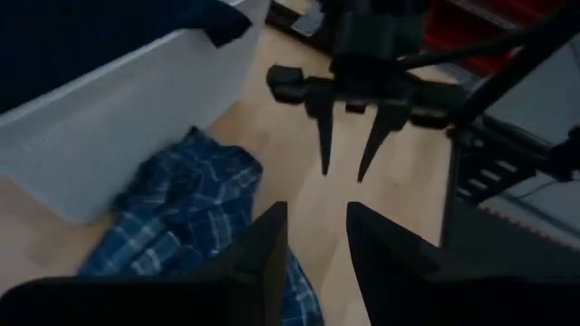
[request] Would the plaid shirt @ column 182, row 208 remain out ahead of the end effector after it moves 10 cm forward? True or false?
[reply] true
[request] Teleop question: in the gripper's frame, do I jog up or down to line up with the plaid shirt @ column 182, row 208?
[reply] down
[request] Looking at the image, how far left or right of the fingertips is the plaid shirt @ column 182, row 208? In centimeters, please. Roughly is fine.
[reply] 14 cm to the left
